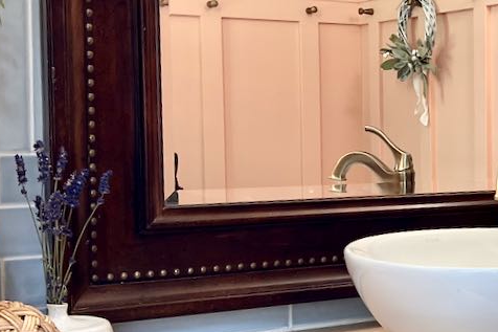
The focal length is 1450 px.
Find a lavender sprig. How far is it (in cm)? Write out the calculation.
Location: (60, 214)
Edges: (60, 150), (61, 302)
Span in the image = √((61 - 60)² + (302 - 150)²) = 152 px
Physical span ≈ 19.5 cm
Distance from the camera = focal length × physical span / span in the image = 1450 × 19.5 / 152 = 186.0 cm
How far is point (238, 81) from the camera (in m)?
2.08
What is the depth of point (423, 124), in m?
2.25
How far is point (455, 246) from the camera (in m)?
2.13
